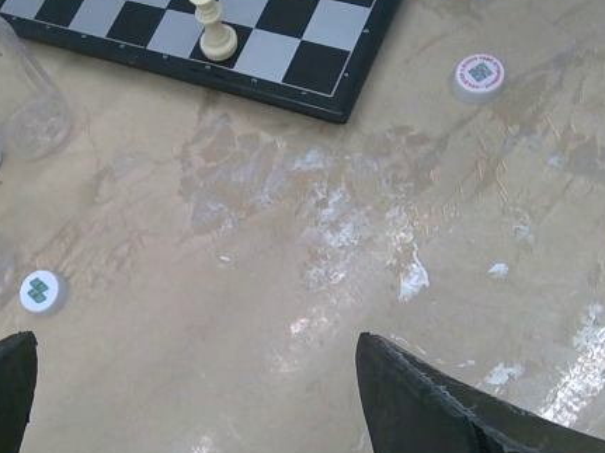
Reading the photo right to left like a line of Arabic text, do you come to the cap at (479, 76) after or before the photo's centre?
Before
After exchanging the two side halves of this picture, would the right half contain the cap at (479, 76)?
No
